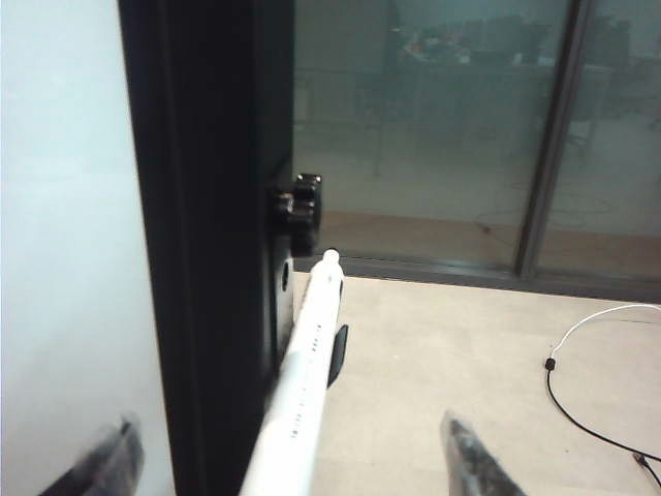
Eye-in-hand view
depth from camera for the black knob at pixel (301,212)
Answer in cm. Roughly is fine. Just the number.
12

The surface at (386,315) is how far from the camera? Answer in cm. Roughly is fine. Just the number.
170

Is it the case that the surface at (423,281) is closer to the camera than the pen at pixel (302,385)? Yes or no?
no

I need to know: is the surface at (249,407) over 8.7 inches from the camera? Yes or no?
no

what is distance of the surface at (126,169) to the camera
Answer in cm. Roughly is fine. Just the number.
13

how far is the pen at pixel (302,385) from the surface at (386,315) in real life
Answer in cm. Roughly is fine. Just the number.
159

